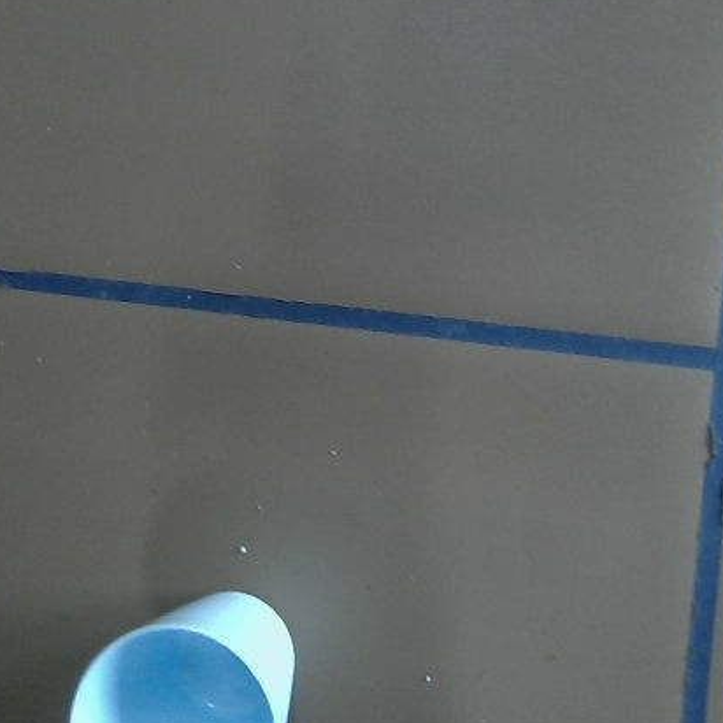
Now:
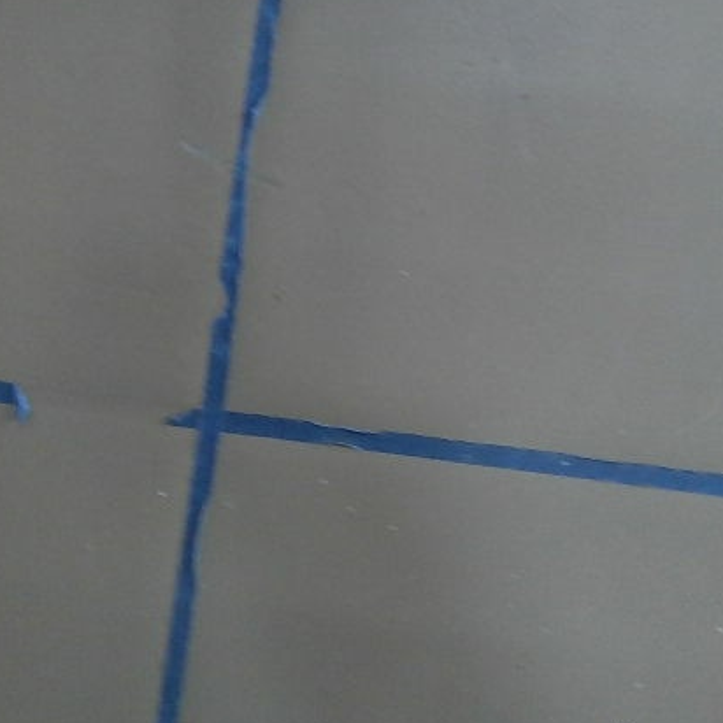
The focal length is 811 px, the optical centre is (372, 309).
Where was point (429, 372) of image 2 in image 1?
[71, 218]
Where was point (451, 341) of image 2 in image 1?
[91, 189]
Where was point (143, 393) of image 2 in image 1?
out of view
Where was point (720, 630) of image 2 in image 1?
[330, 451]
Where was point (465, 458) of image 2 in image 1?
[103, 295]
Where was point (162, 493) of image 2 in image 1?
out of view
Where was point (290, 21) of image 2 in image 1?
out of view
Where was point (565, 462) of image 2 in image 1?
[191, 296]
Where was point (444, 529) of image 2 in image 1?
[83, 359]
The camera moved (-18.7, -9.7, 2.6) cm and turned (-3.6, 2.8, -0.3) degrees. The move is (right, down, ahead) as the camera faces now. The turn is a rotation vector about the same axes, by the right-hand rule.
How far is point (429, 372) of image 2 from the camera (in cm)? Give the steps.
In image 1: (71, 218)
Lens distortion: small
With the camera's turn undone = (71, 218) rotated by (3.6, -2.8, 0.3) degrees = (23, 162)
Shift in x = 23 - 429 = -406 px
Pixels from centre = 23 - 372 = -349 px
Depth = (focal length * move right - pixels from centre * move ahead) / shift = (811 * (-18.7) - (-349) * 2.6) / (-406) = (-15165.7 - (-907.4)) / (-406) = -14258.3 / (-406) = 35.1 cm
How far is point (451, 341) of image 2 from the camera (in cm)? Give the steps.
In image 1: (91, 189)
Lens distortion: small
With the camera's turn undone = (91, 189) rotated by (3.6, -2.8, 0.3) degrees = (43, 132)
Shift in x = 43 - 451 = -408 px
Pixels from centre = 43 - 372 = -329 px
Depth = (focal length * move right - pixels from centre * move ahead) / shift = (811 * (-18.7) - (-329) * 2.6) / (-408) = (-15165.7 - (-855.4)) / (-408) = -14310.3 / (-408) = 35.1 cm
